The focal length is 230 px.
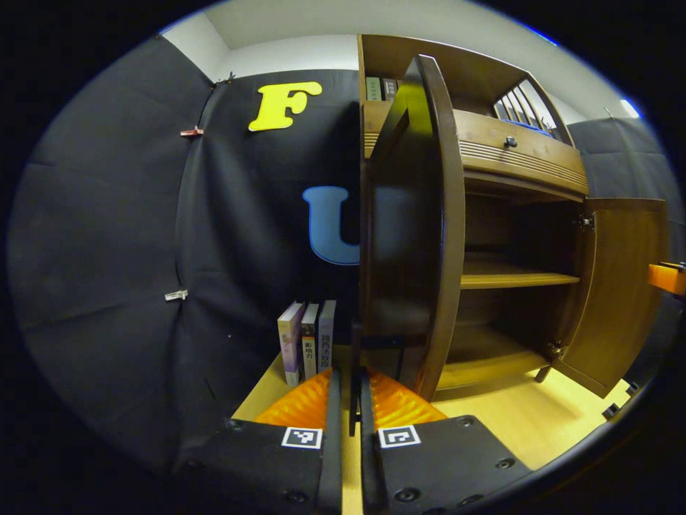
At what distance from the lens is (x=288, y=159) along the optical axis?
76.1 centimetres

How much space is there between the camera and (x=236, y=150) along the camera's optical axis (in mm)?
735

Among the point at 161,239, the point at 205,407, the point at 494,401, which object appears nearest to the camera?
the point at 494,401

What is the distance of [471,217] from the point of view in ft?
2.24

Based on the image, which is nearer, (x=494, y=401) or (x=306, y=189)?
(x=494, y=401)

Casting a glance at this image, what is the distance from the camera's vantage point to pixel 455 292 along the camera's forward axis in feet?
0.30

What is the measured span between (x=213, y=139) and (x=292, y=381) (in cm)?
103.5

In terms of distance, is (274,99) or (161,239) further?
(274,99)

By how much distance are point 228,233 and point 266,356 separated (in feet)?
2.01

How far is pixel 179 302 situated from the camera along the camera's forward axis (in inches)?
27.26

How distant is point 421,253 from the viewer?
0.11 m

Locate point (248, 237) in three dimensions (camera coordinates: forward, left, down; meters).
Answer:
(0.795, 0.352, -0.087)

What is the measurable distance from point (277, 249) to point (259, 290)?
19.6 cm

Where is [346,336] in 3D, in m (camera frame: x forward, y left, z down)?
(0.843, -0.012, 0.350)

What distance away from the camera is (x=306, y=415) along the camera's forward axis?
0.08m

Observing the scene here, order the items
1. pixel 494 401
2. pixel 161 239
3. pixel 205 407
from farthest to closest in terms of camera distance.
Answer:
1. pixel 205 407
2. pixel 161 239
3. pixel 494 401

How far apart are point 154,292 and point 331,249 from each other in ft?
2.19

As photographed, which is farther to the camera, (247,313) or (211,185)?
(247,313)

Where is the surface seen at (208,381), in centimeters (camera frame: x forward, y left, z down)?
(75.9, 61.6, 63.5)

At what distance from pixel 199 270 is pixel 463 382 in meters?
0.96

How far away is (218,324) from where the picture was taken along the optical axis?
2.687 feet

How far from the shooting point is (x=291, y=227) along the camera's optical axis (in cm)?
80.1

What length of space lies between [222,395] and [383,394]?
115.6cm
